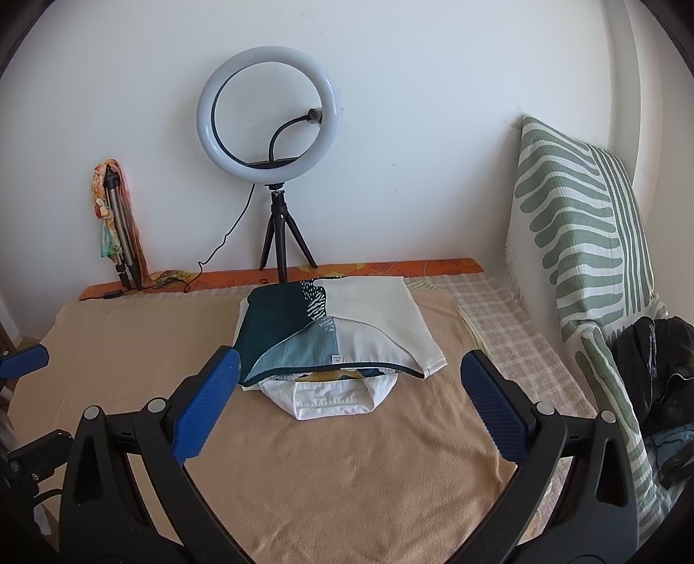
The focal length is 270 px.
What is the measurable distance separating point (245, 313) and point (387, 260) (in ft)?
1.206

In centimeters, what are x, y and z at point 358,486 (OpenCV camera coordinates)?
(1.0, 22.9, 22.3)

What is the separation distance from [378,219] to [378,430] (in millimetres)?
430

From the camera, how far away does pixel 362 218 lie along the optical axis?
578 millimetres

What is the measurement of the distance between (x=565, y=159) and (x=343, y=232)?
0.559 metres

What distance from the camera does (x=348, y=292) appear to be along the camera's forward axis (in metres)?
0.424

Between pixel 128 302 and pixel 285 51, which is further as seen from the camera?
pixel 128 302

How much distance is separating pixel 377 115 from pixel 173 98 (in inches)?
16.54

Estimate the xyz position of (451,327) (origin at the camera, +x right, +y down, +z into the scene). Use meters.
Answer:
(0.177, 0.092, 0.435)

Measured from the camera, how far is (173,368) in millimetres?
341

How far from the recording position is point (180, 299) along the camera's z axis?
49.0cm

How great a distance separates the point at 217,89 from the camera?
319 millimetres

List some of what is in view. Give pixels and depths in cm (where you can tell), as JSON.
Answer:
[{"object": "folded white garment", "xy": [332, 397], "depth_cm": 31.0}, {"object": "green striped pillow", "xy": [581, 243]}, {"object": "scarf", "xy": [108, 241]}, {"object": "tan blanket", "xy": [347, 469], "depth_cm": 24.2}, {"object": "small tripod", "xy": [279, 225], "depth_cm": 49.1}, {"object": "folded teal-and-cream garment", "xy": [334, 330], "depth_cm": 35.5}]

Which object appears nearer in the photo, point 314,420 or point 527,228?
point 314,420

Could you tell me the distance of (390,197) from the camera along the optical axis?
0.556m

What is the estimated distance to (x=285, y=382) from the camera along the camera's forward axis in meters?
0.314

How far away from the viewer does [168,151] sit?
0.425 m

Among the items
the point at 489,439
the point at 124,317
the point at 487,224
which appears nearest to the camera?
the point at 489,439
